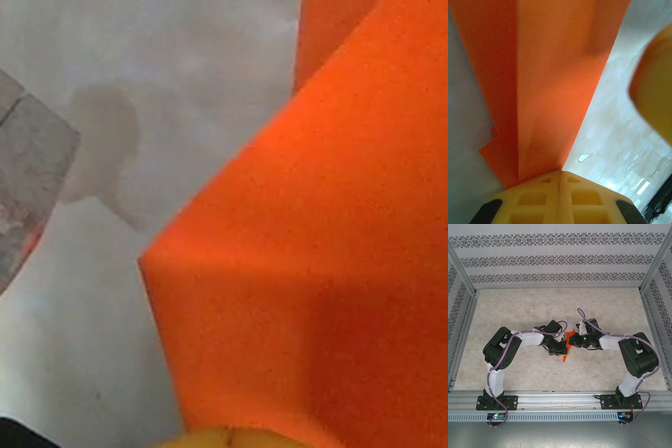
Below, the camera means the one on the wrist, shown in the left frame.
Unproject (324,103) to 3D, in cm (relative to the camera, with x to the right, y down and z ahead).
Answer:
(1.3, -1.6, 10.7)

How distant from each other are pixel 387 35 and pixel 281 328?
0.041 meters

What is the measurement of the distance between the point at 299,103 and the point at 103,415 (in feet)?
0.303

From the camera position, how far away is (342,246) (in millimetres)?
103

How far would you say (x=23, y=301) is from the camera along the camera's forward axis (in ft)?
0.638

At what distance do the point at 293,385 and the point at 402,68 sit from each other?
0.044 m

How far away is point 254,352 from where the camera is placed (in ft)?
0.371

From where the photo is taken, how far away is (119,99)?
0.160m

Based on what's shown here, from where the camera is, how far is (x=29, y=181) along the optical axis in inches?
3.29

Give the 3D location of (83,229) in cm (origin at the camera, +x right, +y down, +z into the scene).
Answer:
(-3.0, 0.1, 17.3)

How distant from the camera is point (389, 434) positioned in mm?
101

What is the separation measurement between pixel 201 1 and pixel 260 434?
0.265ft

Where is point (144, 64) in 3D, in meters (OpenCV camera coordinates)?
(-0.015, -0.031, 0.153)

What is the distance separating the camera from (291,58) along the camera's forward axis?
126 mm

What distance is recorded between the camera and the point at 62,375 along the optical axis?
7.27 inches

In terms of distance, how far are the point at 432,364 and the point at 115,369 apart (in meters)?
0.087

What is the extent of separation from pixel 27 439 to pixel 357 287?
6.9 cm

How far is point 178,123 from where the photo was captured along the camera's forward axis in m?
0.147
